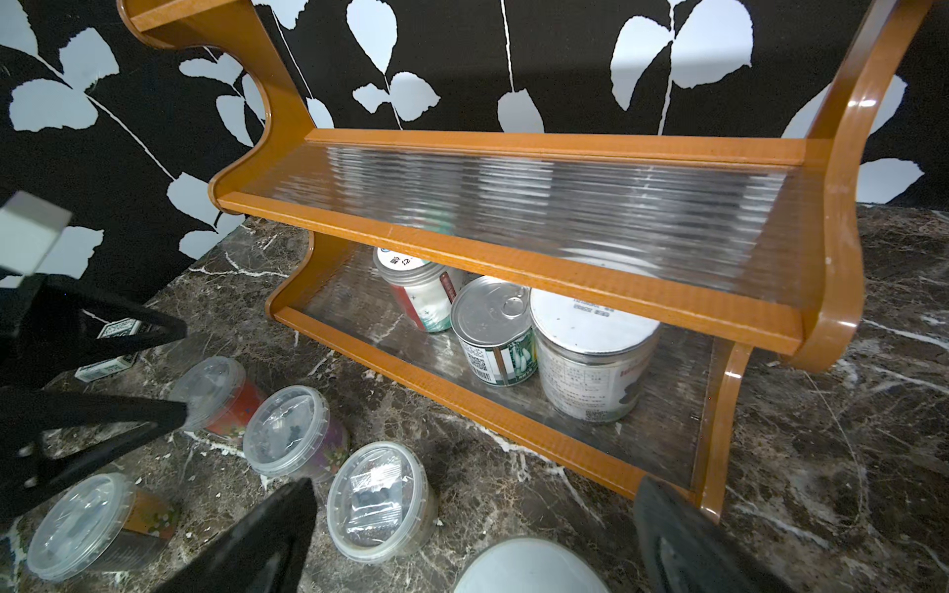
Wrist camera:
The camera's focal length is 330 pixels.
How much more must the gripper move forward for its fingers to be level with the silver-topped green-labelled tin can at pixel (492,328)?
It's 0.17m.

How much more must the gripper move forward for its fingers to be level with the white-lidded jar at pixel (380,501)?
It's 0.09m.

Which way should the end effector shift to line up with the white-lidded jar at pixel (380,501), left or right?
Left, judging by the image.

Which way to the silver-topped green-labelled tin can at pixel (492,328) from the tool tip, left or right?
I'd say right.

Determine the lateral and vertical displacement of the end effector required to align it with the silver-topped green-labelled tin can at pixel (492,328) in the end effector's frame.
You'd move 0.02m to the right and 0.05m down.

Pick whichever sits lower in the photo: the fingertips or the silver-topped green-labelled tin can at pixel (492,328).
The fingertips are lower in the photo.

